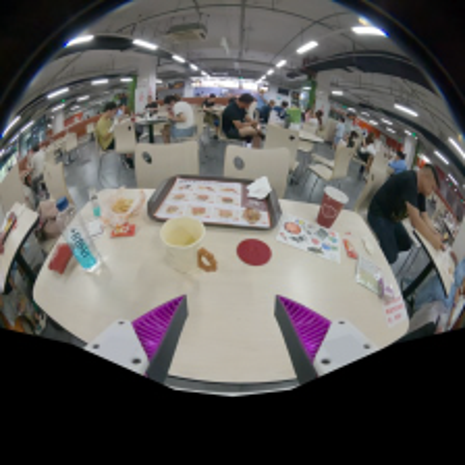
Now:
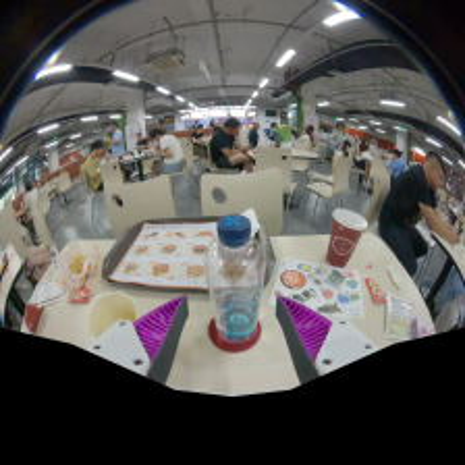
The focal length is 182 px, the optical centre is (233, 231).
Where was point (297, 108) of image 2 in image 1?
[310, 92]
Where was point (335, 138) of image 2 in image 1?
[343, 126]
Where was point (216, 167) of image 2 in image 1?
[226, 136]
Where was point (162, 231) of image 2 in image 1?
[194, 184]
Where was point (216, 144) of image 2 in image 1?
[229, 115]
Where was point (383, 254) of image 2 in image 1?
[361, 228]
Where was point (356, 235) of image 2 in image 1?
[339, 206]
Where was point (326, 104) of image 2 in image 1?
[340, 94]
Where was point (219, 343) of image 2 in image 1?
[244, 258]
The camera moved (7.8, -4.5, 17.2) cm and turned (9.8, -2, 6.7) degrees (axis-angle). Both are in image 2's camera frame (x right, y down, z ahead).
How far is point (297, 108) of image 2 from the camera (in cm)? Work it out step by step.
Match in image 1: (310, 92)
Lens distortion: too large to triangulate
Depth by eye ≈ 508.8 cm
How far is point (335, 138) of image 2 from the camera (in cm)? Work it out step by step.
Match in image 1: (343, 126)
Lens distortion: too large to triangulate
Depth by eye ≈ 537.6 cm
